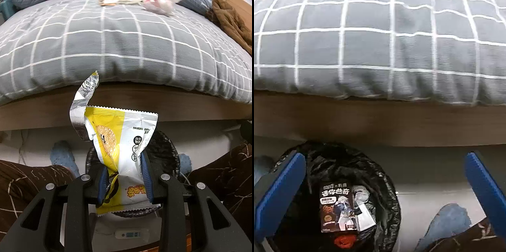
the grey checked duvet located at (398, 14) ↔ point (290, 27) distance	11 centimetres
the grey checked duvet located at (398, 14) depth estimate	18 centimetres
closest between point (421, 192) and point (494, 15)	Point (494, 15)
